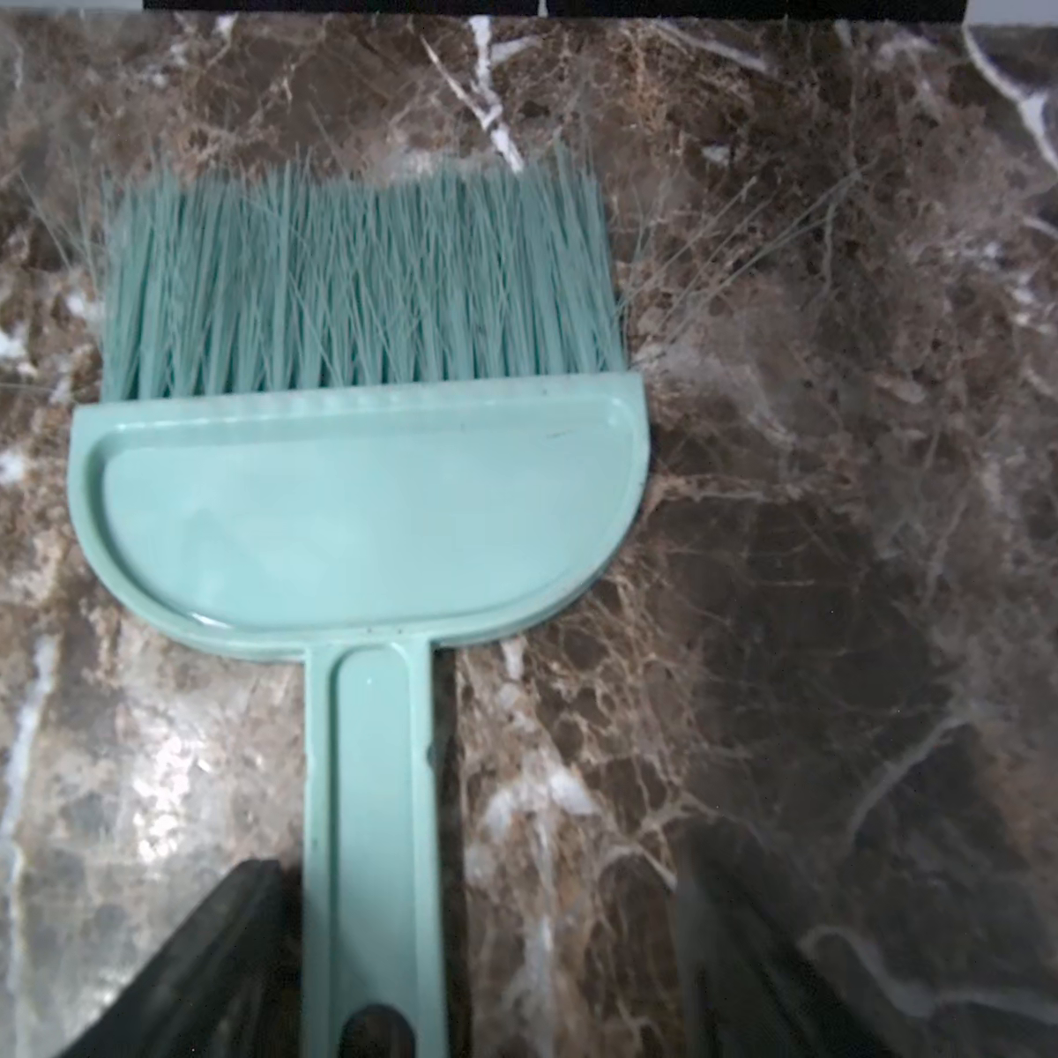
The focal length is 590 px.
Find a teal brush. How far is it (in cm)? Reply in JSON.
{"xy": [359, 453], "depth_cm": 12.6}
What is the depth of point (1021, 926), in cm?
9.8
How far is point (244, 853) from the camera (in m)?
0.101
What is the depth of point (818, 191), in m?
0.166
